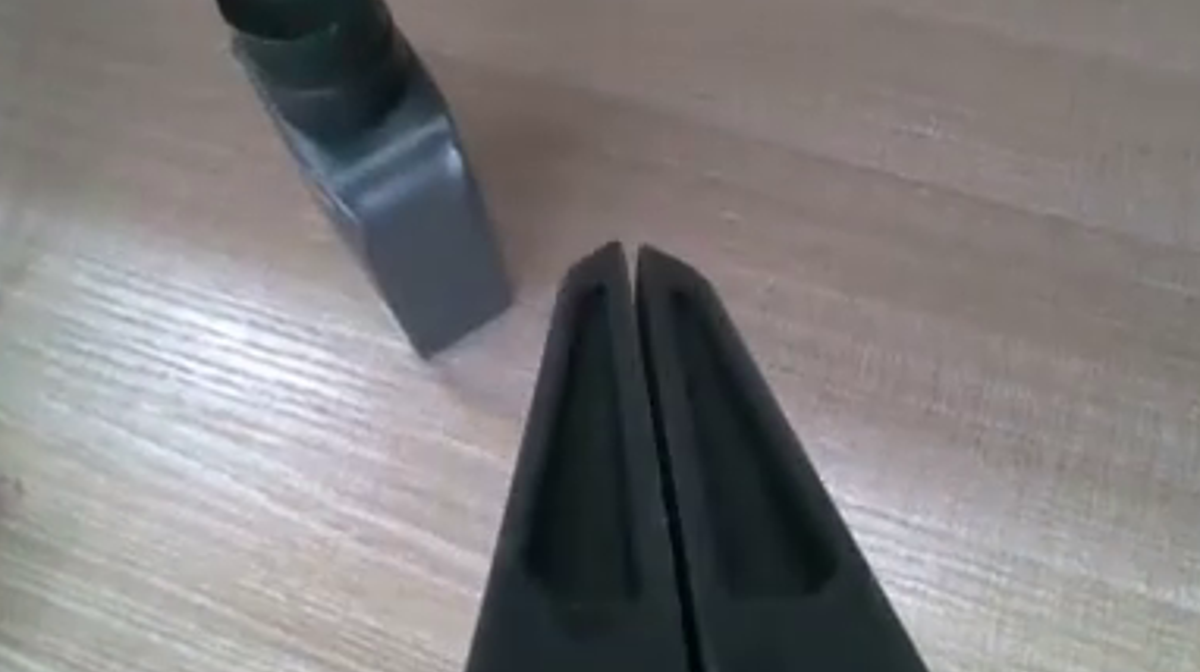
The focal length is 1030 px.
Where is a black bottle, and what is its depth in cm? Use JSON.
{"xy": [343, 86], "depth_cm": 22.1}
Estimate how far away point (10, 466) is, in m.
0.317
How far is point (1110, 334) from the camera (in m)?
0.318
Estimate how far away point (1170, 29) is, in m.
0.358
